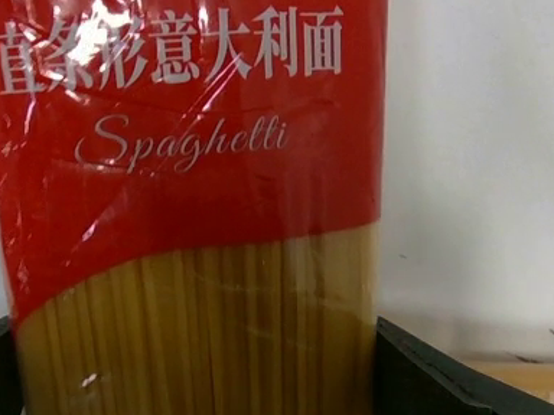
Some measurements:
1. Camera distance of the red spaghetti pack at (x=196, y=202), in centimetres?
Looks like 10.5 cm.
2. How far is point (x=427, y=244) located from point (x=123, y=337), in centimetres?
Around 9.2 cm.
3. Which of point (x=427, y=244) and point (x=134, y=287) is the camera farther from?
The more distant is point (x=427, y=244).
